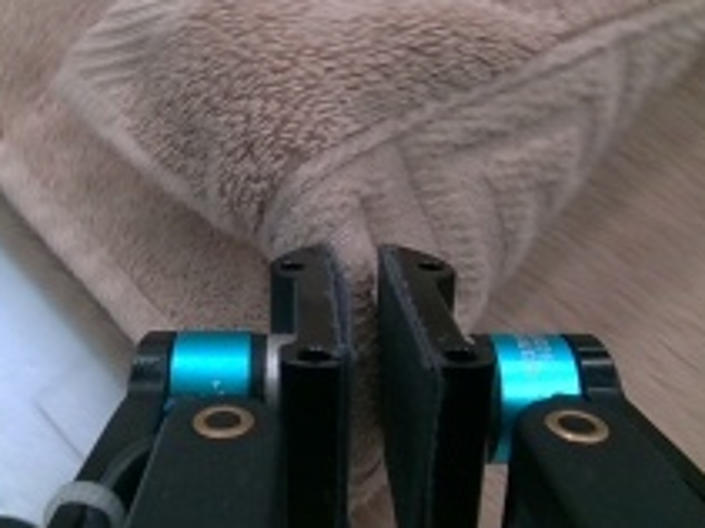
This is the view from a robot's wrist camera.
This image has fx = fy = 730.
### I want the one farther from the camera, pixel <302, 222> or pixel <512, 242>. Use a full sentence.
Checking pixel <302, 222> against pixel <512, 242>, the farther from the camera turns out to be pixel <512, 242>.

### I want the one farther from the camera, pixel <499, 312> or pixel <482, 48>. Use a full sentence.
Checking pixel <499, 312> against pixel <482, 48>, the farther from the camera turns out to be pixel <499, 312>.

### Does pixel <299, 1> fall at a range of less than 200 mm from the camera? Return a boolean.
true

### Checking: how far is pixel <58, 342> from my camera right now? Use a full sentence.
Seen from the camera, pixel <58, 342> lies at a depth of 141 mm.

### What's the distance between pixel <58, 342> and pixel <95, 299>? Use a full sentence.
Going straight from pixel <58, 342> to pixel <95, 299> covers 11 mm.

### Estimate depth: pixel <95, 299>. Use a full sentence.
From the lens, pixel <95, 299> is about 143 mm away.

